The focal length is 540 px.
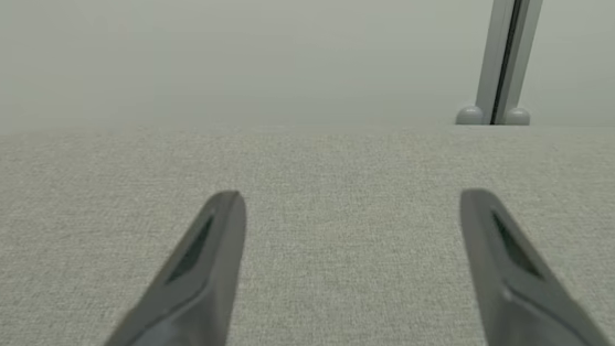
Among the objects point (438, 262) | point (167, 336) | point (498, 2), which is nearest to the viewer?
point (167, 336)

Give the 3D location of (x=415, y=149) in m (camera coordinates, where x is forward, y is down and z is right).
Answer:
(0.435, -0.020, 0.090)

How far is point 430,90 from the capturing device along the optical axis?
0.798m

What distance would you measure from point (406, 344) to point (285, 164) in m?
0.189

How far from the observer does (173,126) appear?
484 millimetres

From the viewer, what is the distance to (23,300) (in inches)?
11.71

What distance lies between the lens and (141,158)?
0.430 meters

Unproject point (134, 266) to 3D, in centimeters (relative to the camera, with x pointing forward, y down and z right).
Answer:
(31.5, 5.2, -9.6)

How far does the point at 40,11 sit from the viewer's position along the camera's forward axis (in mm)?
754

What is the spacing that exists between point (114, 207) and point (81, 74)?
50.3 cm

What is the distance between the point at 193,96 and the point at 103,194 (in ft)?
1.480

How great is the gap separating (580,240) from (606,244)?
1.6 cm

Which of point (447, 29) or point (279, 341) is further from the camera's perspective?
point (447, 29)

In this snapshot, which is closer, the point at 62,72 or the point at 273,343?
the point at 273,343

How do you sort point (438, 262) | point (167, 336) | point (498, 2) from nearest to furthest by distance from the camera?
1. point (167, 336)
2. point (438, 262)
3. point (498, 2)

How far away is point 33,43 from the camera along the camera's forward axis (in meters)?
0.778

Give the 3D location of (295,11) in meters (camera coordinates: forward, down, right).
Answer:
(0.743, -0.223, -0.014)

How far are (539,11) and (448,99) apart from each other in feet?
0.589

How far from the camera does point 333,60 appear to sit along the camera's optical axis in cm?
77.8

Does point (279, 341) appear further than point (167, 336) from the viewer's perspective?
Yes

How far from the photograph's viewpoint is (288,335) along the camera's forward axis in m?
0.266

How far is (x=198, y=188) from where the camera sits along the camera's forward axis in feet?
1.260
